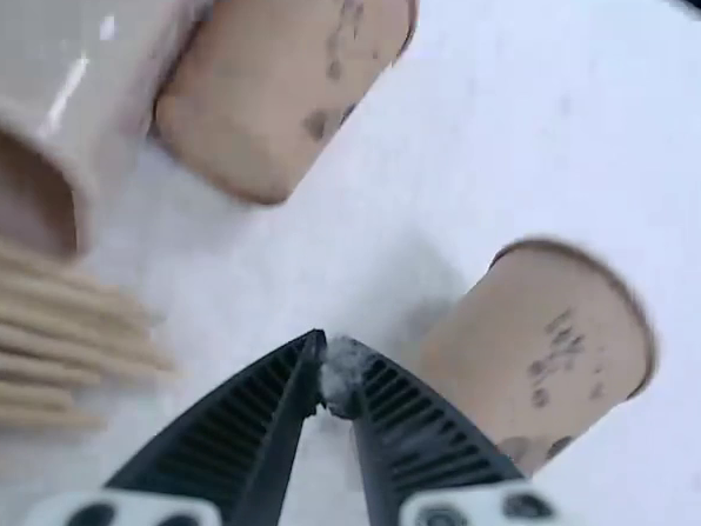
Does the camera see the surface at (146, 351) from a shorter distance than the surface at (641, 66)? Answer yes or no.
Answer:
Yes.
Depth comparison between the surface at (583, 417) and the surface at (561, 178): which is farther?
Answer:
The surface at (561, 178).
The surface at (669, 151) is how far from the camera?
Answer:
34.6 cm.
